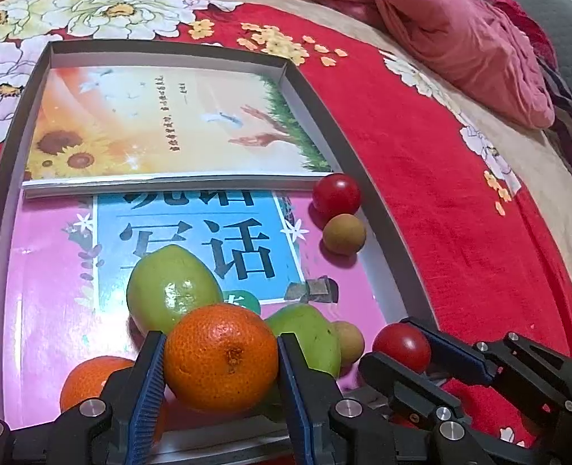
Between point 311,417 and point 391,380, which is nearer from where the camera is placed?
point 311,417

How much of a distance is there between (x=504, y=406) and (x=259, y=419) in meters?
0.197

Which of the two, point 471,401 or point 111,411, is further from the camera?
point 471,401

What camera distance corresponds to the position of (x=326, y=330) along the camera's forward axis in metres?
0.146

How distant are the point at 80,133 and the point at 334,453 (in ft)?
0.722

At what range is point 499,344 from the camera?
160 millimetres

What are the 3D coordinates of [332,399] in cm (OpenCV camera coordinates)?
(1.3, 4.3, 8.3)

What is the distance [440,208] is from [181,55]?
0.268 m

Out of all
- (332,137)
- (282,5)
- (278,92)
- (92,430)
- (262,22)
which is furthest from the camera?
(282,5)

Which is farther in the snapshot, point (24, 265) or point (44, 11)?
point (44, 11)

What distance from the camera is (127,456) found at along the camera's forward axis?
6.0cm

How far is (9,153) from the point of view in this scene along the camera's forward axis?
144 millimetres

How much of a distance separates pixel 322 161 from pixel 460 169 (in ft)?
0.650

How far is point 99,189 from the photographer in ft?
0.580

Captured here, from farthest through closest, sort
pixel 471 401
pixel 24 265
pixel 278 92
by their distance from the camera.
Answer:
pixel 278 92 → pixel 471 401 → pixel 24 265

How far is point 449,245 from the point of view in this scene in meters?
0.276

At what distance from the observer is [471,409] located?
192 millimetres

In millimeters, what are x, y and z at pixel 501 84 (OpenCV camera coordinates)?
(479, -318, 600)

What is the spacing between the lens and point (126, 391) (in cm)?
7.7

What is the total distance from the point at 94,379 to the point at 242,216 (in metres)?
0.133

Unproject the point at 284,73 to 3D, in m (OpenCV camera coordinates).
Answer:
(0.003, -0.154, 0.313)

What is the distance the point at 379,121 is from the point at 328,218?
168 millimetres

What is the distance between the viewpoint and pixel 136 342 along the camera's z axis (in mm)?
143
